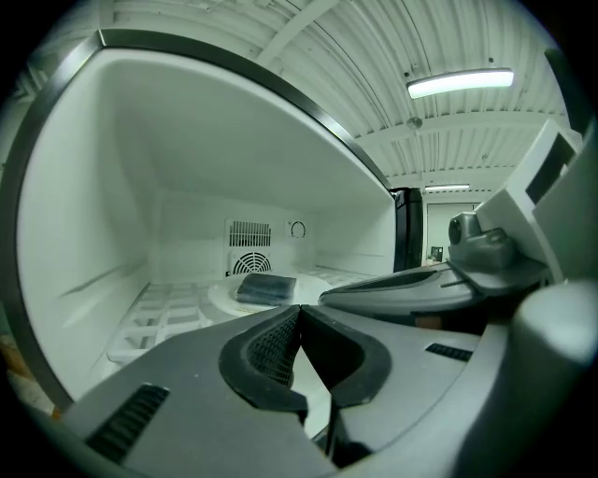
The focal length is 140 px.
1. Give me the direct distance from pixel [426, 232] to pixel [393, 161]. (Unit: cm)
301.4 centimeters
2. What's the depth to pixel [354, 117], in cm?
164.3 centimeters
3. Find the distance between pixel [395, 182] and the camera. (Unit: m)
3.349 meters
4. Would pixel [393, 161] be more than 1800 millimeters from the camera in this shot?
Yes
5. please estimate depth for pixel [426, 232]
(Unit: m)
3.919 meters
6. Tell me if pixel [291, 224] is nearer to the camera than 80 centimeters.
Yes
